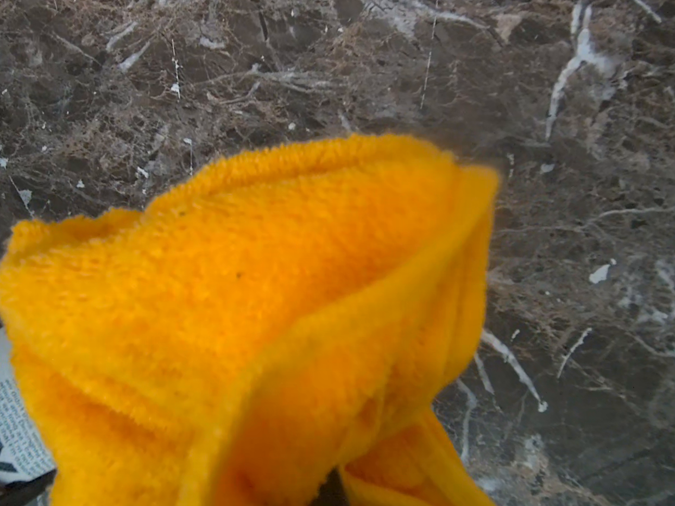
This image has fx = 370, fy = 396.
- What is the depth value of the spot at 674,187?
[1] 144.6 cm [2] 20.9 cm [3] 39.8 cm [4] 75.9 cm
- [2]
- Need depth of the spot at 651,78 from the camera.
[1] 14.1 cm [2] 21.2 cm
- [2]
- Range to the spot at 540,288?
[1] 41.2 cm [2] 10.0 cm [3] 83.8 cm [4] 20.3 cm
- [4]
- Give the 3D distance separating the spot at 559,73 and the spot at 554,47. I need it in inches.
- 0.5 in
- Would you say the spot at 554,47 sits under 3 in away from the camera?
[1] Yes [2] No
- [2]
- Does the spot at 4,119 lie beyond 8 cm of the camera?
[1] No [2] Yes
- [2]
